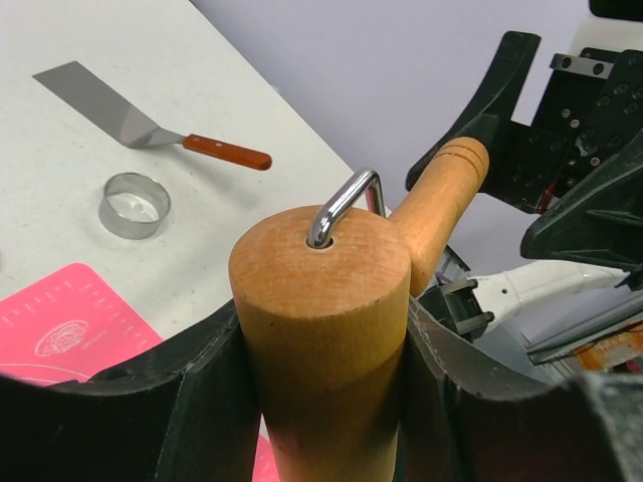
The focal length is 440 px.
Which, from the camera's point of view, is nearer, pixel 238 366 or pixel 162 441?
pixel 162 441

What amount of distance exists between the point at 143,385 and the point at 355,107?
0.810m

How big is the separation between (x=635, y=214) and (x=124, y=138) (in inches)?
22.01

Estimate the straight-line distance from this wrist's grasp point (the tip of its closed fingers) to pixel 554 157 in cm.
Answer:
18.0

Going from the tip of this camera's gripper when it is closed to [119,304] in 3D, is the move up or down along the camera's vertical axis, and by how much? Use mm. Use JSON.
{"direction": "down", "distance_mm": 45}

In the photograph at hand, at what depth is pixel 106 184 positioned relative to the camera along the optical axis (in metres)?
0.478

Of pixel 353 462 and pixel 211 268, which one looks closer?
pixel 353 462

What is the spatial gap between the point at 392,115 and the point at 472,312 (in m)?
0.423

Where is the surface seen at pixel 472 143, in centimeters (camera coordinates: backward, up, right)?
(-23.5, 5.4, 8.4)

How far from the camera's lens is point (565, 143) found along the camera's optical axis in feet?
0.806

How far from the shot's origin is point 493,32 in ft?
2.156

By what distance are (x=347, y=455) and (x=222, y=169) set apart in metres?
0.571

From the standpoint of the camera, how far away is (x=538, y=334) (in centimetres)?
87.2

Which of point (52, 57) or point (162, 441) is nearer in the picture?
point (162, 441)

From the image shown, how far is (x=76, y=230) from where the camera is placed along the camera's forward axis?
1.528 feet

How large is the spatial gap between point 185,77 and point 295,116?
0.684ft

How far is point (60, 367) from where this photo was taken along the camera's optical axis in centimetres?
38.7

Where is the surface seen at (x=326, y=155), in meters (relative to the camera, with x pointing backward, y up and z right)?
(-0.813, 0.160, 0.010)

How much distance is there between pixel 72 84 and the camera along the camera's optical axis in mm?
572

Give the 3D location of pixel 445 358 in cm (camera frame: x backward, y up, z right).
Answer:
(-8.3, -2.3, 2.4)

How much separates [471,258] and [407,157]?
0.238m

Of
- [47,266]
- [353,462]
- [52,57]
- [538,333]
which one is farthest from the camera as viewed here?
[538,333]

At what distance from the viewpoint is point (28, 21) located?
1.940ft

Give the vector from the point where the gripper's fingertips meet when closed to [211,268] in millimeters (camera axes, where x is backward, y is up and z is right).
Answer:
(-383, -15, -135)

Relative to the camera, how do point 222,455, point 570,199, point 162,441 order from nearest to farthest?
point 162,441 < point 222,455 < point 570,199

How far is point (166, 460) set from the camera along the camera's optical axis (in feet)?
0.209

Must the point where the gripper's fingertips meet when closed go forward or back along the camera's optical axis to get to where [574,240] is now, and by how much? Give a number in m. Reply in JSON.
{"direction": "forward", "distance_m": 0.041}
